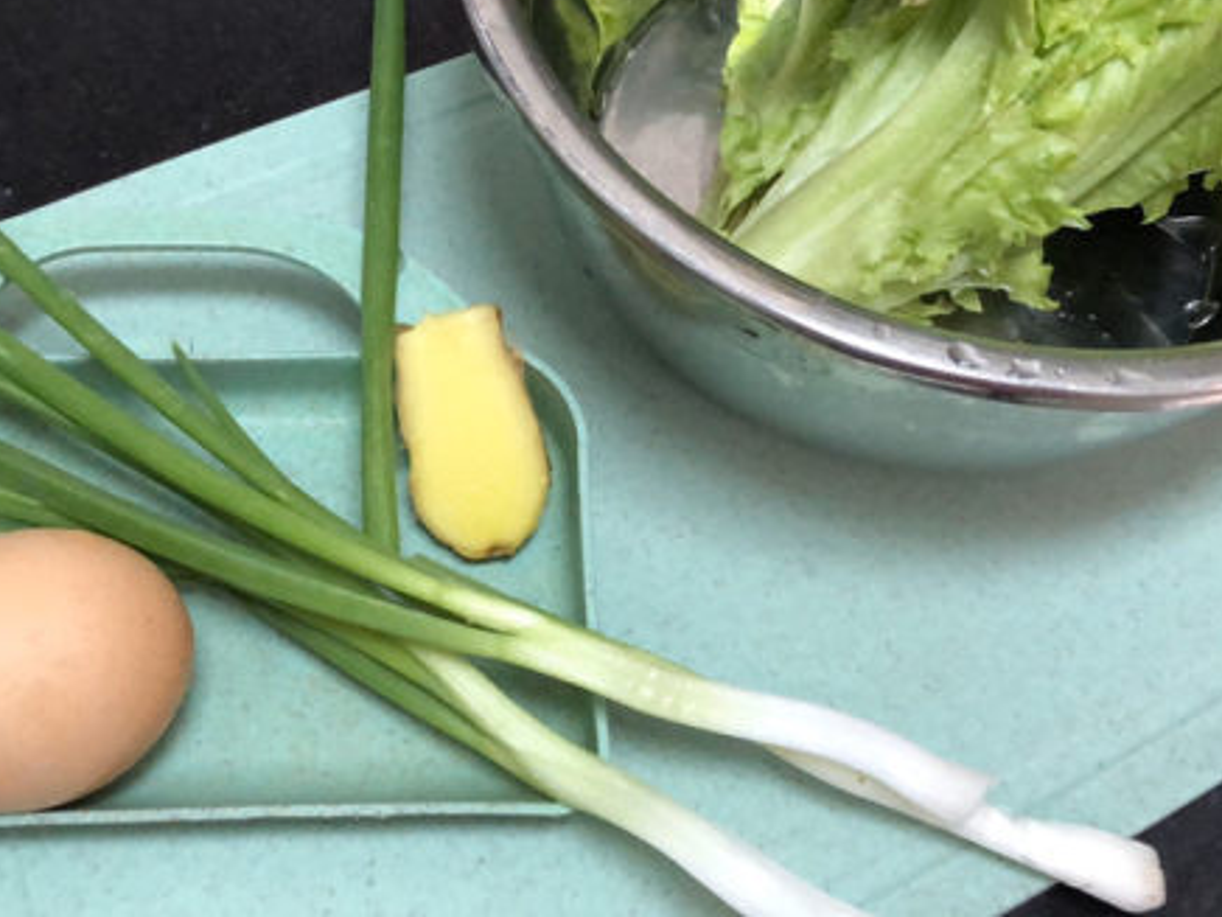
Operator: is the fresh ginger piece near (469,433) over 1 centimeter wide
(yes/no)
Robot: yes
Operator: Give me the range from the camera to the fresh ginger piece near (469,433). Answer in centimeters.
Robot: 35.7
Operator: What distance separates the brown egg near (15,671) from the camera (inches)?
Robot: 12.4
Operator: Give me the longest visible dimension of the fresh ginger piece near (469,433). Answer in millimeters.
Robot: 42
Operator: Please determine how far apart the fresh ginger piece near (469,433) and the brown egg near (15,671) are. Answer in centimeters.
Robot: 8.7
